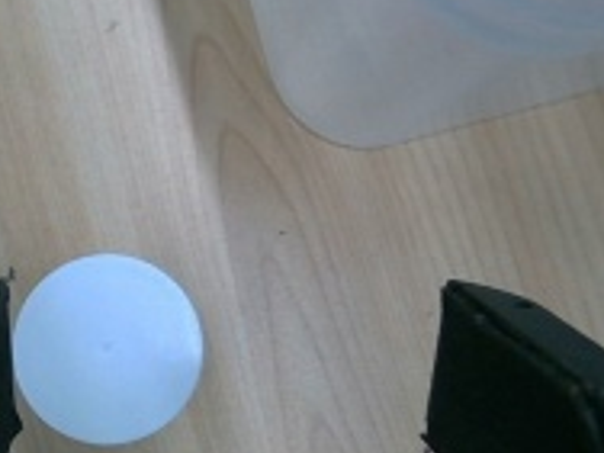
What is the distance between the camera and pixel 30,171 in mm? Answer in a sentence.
Pixel 30,171 is at a depth of 191 mm.

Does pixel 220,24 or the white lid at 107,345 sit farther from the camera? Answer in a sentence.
Between pixel 220,24 and the white lid at 107,345, the more distant from the lens is pixel 220,24.

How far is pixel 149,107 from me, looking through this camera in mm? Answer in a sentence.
The distance between the lens and pixel 149,107 is 202 mm.

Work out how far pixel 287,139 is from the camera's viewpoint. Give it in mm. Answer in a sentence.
Relative to the camera, pixel 287,139 sits at a depth of 212 mm.

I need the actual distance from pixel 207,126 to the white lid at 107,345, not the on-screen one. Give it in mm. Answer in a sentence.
The direct distance between pixel 207,126 and the white lid at 107,345 works out to 84 mm.

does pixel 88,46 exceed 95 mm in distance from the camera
yep

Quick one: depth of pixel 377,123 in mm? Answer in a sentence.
In camera coordinates, pixel 377,123 has a depth of 219 mm.

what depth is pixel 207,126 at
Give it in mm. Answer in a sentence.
Along the camera's viewing axis, pixel 207,126 is 206 mm out.

